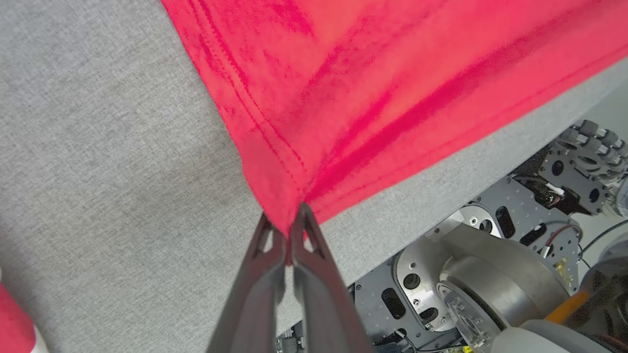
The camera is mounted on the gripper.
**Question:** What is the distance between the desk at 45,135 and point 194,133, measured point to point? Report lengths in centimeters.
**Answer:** 6.7

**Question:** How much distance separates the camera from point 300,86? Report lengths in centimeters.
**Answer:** 15.9

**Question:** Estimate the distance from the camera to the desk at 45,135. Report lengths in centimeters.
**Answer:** 13.6

